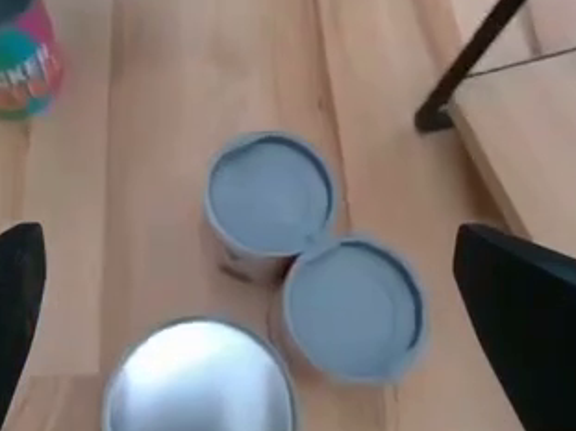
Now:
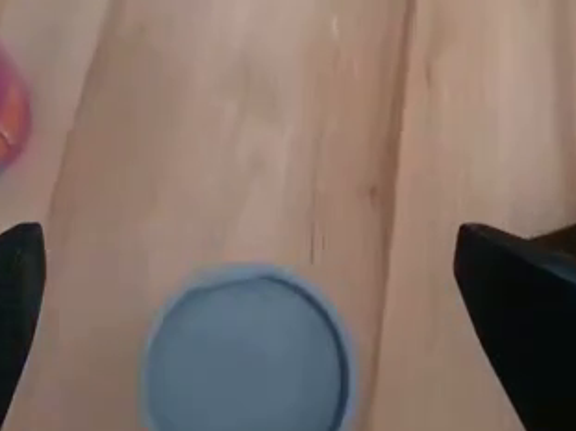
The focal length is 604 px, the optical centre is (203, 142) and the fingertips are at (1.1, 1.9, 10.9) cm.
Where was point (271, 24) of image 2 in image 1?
[226, 17]
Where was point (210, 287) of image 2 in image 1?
[234, 151]
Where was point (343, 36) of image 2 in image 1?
[276, 16]
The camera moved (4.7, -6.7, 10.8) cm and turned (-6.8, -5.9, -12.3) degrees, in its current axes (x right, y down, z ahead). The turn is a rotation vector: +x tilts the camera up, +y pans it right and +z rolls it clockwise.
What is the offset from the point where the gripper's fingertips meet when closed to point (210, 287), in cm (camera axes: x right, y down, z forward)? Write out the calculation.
Same point in image 1: (234, 151)
Lens distortion: small
Corrected for the turn = (234, 151) rotated by (6.8, 5.9, 12.3) degrees = (302, 93)
Disparity in y = 93 − 287 = -194 px
Pixels from centre = 93 − 142 = -49 px
Depth = (focal length × move down − pixels from centre × move ahead) ÷ disparity = (604 × (-6.7) − (-49) × 10.8) ÷ (-194) = (-4046.8 − (-529.2)) ÷ (-194) = -3517.6 ÷ (-194) = 18.1 cm
Right of the camera = (x − centre x) × depth ÷ focal length = (210 − 203) × 18.1 ÷ 604 = 0.2 cm
Down from the camera = (y − centre y) × depth ÷ focal length = (287 − 142) × 18.1 ÷ 604 = 4.3 cm
Offset = (right, down, depth) − fingertips = (0.2, 4.3, 18.1) − (1.1, 1.9, 10.9) = (-0.9, 2.4, 7.2) cm
If I closed now, would that point be between the fingertips? no
